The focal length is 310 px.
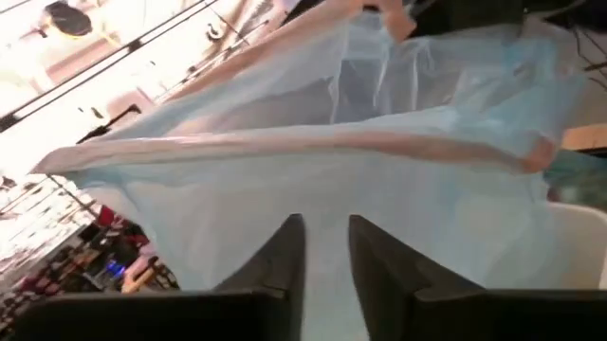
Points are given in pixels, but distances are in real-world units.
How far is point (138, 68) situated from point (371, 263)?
4357mm

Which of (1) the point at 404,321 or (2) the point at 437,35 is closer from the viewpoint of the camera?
(1) the point at 404,321

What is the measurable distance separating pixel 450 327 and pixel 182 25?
4575 mm

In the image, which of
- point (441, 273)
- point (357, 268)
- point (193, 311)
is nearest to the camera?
point (193, 311)

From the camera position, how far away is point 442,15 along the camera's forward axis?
21.6 centimetres

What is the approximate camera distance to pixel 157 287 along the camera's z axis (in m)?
2.20

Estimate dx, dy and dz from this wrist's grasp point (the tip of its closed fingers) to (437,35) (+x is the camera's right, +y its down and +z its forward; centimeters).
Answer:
(8.6, -12.1, 11.4)

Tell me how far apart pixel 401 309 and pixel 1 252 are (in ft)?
15.49

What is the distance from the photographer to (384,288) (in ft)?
0.24

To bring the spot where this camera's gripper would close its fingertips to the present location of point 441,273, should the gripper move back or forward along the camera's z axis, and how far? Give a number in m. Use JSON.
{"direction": "back", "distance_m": 0.046}

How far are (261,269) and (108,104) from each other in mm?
4280

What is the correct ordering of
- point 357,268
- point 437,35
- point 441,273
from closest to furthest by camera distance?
point 441,273 → point 357,268 → point 437,35

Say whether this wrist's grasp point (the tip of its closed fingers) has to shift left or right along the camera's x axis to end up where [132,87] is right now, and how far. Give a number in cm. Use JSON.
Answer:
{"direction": "left", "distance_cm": 210.0}

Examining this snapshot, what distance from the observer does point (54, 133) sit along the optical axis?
134.29 inches

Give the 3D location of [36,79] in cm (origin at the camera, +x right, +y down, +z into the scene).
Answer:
(-296.7, -104.5, 334.2)

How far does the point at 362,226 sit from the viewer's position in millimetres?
90

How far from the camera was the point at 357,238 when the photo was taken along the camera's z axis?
0.09 meters

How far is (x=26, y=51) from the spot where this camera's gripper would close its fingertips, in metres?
4.65

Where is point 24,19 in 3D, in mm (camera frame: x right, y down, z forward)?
(-3089, -1695, 3339)

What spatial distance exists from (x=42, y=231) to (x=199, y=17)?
317.3cm

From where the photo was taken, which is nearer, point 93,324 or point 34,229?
point 93,324

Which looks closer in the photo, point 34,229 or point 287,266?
point 287,266

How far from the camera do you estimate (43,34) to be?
338.9 centimetres

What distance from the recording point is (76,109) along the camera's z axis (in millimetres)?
3489

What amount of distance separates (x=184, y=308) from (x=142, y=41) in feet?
14.67

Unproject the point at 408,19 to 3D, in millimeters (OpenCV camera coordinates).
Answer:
(74, -112, 221)

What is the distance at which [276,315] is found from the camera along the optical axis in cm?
4.4
